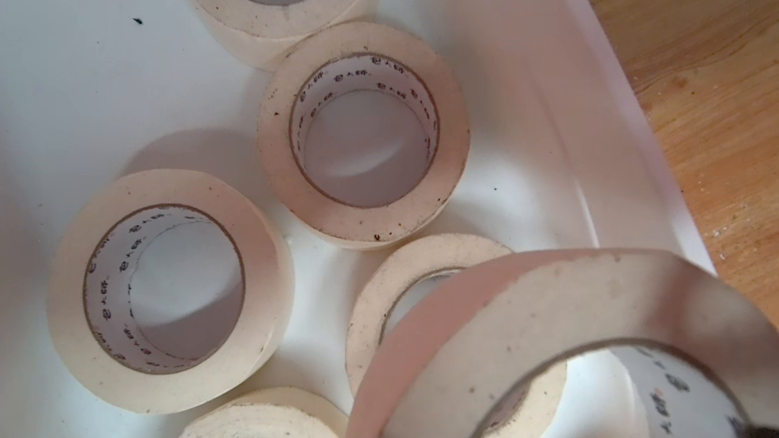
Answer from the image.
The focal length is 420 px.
[request] How wide is the art tape roll at (x=143, y=379) from the gripper's point of view? Tell me briefly.
[reply] The art tape roll at (x=143, y=379) measures 11.6 cm across.
[request] Compute the depth of the art tape roll at (x=143, y=379) in camera coordinates. Use a full sentence.
[reply] By my estimate, the art tape roll at (x=143, y=379) is 20.3 cm from the camera.
